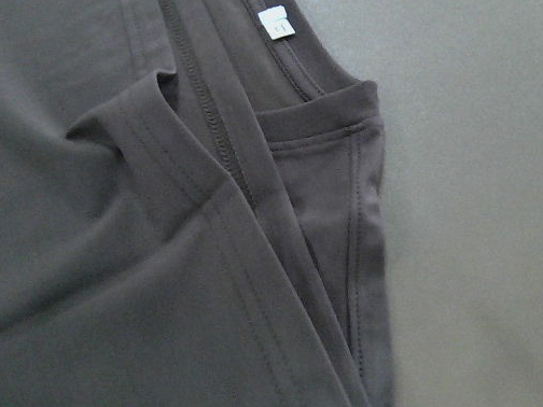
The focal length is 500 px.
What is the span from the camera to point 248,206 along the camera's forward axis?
0.683ft

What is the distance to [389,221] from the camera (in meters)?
0.20

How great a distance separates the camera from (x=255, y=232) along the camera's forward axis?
0.21 metres

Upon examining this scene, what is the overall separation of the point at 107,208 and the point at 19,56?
0.10m

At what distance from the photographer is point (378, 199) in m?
0.20

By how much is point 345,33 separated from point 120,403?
189 mm

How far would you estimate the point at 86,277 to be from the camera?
0.21m

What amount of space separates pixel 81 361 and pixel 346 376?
4.12 inches

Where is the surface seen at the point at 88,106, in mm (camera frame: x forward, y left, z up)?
(244, 89, 48)

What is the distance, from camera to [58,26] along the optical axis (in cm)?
26.5

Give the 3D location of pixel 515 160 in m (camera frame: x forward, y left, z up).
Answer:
(0.203, -0.102, 0.018)

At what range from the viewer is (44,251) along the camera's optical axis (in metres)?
0.22

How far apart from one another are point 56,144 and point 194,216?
7.9 centimetres

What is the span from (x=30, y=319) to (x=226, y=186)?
98mm

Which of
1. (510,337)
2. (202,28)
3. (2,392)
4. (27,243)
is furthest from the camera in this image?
(202,28)

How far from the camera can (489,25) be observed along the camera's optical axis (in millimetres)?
227

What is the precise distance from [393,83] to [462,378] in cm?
12.8

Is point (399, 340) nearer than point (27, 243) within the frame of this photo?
Yes

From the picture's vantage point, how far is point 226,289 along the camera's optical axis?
20.3 centimetres

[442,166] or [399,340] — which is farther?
[442,166]

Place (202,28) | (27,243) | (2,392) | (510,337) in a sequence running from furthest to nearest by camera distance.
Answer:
(202,28)
(27,243)
(2,392)
(510,337)

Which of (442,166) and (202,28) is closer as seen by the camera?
(442,166)

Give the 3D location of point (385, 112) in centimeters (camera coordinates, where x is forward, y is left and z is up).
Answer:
(22.1, -5.1, 4.1)
